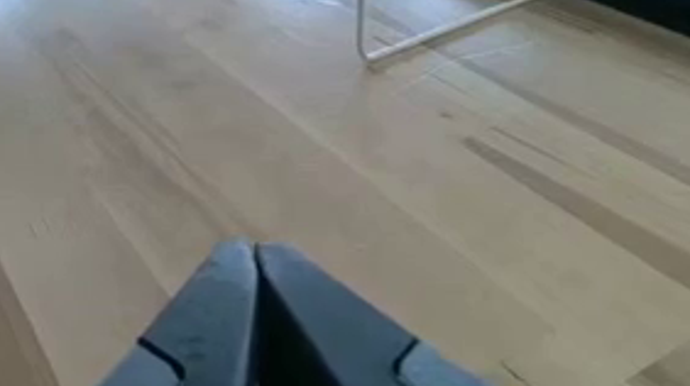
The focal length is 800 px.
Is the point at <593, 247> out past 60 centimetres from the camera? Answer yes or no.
no
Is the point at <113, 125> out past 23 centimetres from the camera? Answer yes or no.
yes
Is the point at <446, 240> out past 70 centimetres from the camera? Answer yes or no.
no
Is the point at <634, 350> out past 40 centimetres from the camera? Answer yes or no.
no
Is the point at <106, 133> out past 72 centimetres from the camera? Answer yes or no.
no
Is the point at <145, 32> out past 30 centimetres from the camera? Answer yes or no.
yes
